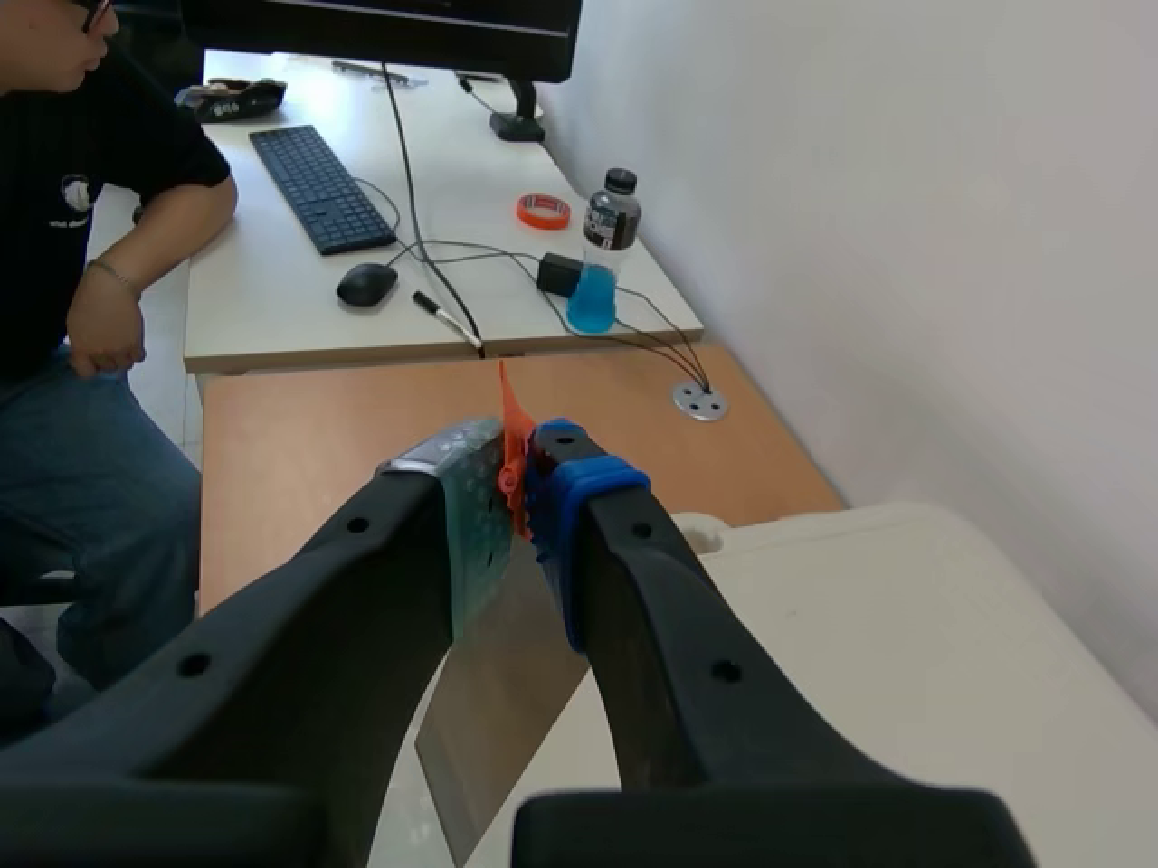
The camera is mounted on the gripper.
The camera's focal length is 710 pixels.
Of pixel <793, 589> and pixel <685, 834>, pixel <793, 589> is lower.
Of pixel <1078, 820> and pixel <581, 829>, pixel <1078, 820> is lower.
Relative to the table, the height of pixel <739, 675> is 30.3 cm.
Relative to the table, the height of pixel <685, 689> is 30.3 cm.
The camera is 36.0 cm above the table.
